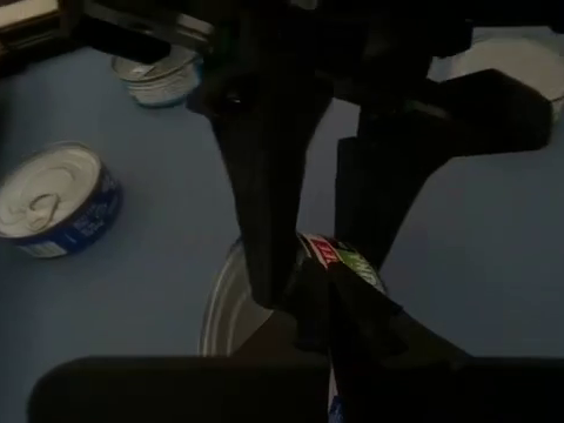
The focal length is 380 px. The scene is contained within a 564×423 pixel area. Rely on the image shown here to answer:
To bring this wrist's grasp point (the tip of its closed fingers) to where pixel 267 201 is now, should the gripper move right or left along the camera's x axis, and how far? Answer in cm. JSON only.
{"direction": "left", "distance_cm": 1.9}

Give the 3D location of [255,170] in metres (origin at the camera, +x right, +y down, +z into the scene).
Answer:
(-0.008, -0.012, 0.117)

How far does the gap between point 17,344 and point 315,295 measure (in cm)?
24.5

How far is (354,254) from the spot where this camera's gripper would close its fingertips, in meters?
0.023

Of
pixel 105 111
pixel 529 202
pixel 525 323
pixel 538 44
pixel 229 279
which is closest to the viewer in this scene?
pixel 229 279

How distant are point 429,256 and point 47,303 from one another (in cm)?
24.6

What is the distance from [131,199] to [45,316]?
0.317 ft

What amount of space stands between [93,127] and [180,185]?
0.124 meters

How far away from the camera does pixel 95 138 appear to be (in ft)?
1.121

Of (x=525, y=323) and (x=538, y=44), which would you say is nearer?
(x=525, y=323)

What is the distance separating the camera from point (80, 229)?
0.260 m

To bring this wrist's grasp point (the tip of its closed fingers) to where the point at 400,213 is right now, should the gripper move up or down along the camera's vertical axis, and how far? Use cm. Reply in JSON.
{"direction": "up", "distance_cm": 2.0}

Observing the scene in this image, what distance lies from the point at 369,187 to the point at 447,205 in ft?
0.377

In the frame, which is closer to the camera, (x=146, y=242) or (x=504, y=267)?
(x=504, y=267)

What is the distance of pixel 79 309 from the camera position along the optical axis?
0.812ft

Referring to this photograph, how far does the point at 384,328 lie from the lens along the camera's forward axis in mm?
67

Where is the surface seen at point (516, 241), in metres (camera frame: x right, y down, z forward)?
(0.137, 0.018, 0.216)

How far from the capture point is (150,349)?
22.3 centimetres

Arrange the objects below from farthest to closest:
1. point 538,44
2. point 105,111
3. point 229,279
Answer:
point 105,111
point 538,44
point 229,279

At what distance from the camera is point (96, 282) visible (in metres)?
0.256

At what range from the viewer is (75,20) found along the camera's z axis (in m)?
0.106

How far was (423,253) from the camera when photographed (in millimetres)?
223

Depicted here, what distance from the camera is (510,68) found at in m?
0.251

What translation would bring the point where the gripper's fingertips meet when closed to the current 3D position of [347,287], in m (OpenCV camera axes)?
(0.000, -0.003, -0.023)

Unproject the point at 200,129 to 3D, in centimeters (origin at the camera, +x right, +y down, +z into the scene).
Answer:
(-6.8, -6.8, 32.1)

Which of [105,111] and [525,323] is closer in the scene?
[525,323]
